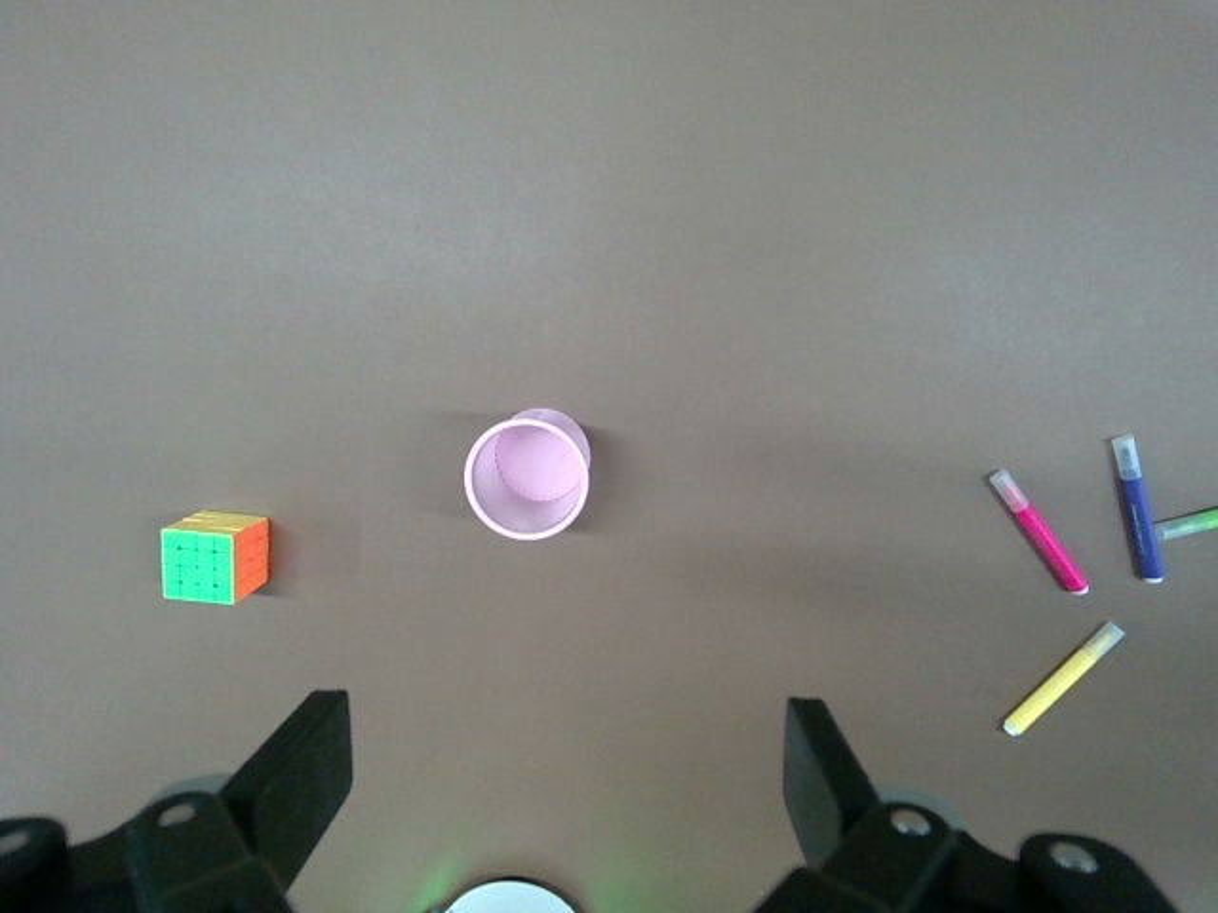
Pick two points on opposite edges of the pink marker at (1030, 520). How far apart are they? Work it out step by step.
Actual size ≈ 13.2 cm
Endpoints: (997, 473), (1082, 595)
Apparent size = sqrt((1082 - 997)^2 + (595 - 473)^2) = 149 px
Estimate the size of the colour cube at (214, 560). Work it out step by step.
Actual size ≈ 7.6 cm
Endpoints: (212, 601), (217, 512)
Apparent size = sqrt((217 - 212)^2 + (601 - 512)^2) = 89 px
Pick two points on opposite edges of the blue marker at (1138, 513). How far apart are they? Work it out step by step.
Actual size ≈ 12.7 cm
Endpoints: (1122, 437), (1153, 582)
Apparent size = sqrt((1153 - 1122)^2 + (582 - 437)^2) = 148 px
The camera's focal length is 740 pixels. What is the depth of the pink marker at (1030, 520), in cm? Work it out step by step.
Depth = focal length * actual size / apparent size = 740 * 13.2 / 149 = 65.6 cm
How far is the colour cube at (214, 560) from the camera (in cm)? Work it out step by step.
Depth = focal length * actual size / apparent size = 740 * 7.6 / 89 = 63.2 cm
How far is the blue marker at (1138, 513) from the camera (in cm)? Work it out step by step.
Depth = focal length * actual size / apparent size = 740 * 12.7 / 148 = 63.5 cm
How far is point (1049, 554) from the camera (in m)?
0.62
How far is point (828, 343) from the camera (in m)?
0.60
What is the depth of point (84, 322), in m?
0.61
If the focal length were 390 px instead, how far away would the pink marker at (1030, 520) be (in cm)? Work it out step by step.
Depth = focal length * actual size / apparent size = 390 * 13.2 / 149 = 34.6 cm
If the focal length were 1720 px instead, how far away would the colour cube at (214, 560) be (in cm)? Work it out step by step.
Depth = focal length * actual size / apparent size = 1720 * 7.6 / 89 = 146.9 cm
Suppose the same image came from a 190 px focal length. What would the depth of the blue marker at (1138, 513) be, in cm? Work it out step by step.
Depth = focal length * actual size / apparent size = 190 * 12.7 / 148 = 16.3 cm
